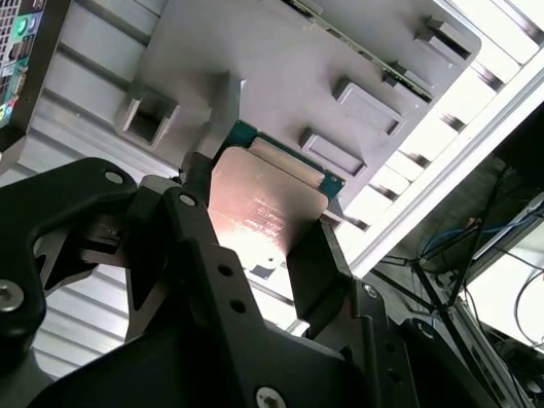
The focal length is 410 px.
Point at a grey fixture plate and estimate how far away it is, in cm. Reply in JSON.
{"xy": [214, 31], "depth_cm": 30.2}
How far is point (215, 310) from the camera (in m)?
0.074
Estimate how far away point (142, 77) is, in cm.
32.2
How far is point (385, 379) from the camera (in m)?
0.081
